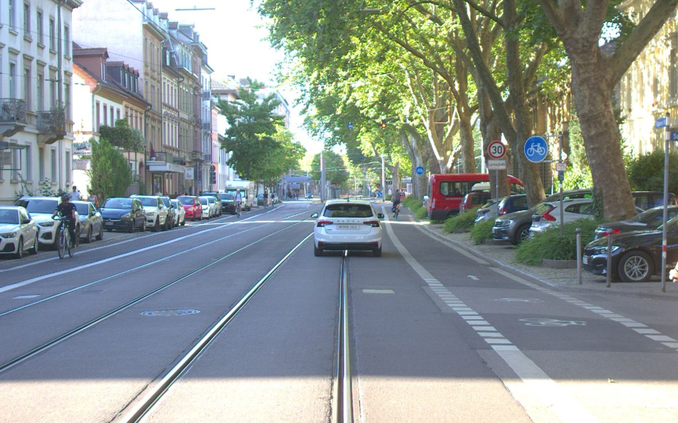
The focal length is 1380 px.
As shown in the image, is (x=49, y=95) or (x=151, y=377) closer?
(x=151, y=377)

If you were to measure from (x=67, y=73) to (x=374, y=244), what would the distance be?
43.3 m

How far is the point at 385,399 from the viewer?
10241mm

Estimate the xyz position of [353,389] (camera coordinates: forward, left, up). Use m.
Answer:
(11.15, -0.12, -1.44)

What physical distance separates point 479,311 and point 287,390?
7876mm

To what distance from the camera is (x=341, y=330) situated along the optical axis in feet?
51.0

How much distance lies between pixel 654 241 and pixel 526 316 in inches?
333

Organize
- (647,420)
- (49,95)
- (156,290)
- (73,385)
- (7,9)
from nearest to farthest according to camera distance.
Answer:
(647,420)
(73,385)
(156,290)
(7,9)
(49,95)

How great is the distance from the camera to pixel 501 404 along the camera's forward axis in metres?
10.1

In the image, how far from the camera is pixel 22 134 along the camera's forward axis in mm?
61981

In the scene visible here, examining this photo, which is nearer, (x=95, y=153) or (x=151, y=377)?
(x=151, y=377)

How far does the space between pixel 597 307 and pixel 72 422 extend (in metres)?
11.5

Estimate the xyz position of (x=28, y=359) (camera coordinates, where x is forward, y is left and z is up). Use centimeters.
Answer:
(1324, 299, -141)

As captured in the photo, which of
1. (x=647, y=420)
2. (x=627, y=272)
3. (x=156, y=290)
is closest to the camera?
(x=647, y=420)

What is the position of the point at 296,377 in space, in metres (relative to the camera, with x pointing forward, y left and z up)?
(11.69, 0.37, -1.40)

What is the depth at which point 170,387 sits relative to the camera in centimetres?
1102

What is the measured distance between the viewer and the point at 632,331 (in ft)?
52.0

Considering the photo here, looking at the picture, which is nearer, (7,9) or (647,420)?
(647,420)

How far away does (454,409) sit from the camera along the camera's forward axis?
32.1 feet

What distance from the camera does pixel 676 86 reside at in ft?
238

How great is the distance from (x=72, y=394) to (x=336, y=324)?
5.97 metres

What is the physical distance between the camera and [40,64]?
220ft

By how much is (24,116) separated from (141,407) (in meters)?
52.3
